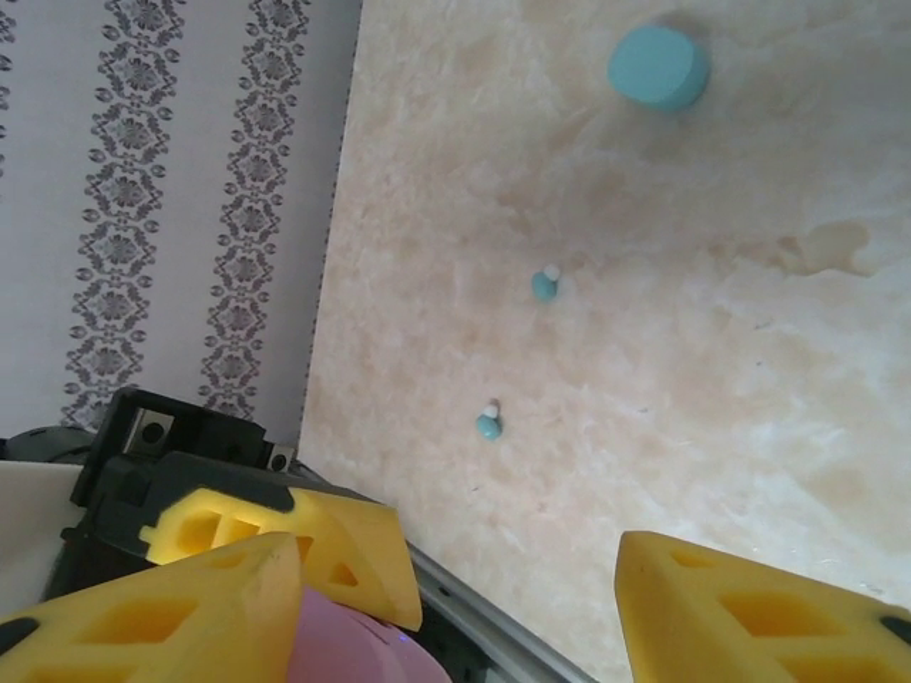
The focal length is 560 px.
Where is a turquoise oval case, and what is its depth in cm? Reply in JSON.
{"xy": [658, 67], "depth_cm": 32.1}
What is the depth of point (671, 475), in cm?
32.5
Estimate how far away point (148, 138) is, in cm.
58.5
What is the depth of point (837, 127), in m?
0.27
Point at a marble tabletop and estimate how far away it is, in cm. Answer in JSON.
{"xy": [740, 356], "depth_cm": 30.0}
